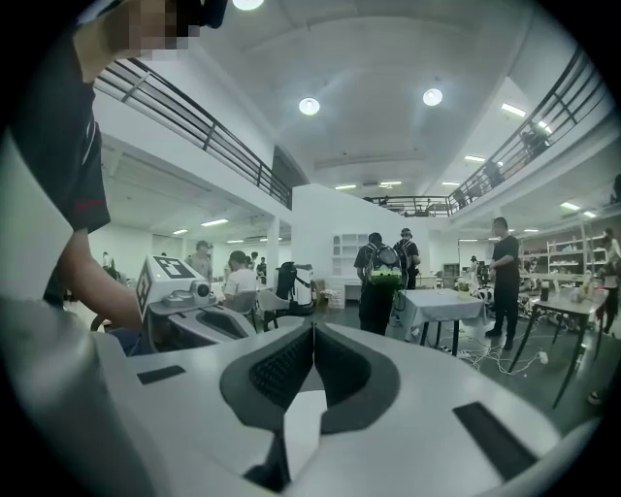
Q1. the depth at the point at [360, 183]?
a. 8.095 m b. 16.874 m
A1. a.

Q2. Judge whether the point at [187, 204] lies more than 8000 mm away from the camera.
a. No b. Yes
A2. a.

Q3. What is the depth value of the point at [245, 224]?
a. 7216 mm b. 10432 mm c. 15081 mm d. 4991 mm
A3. d.

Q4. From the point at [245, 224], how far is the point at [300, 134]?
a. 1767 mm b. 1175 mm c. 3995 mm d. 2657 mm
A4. c.

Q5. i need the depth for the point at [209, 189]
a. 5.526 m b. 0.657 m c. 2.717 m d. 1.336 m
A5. c.

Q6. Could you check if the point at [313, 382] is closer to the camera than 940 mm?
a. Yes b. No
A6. b.

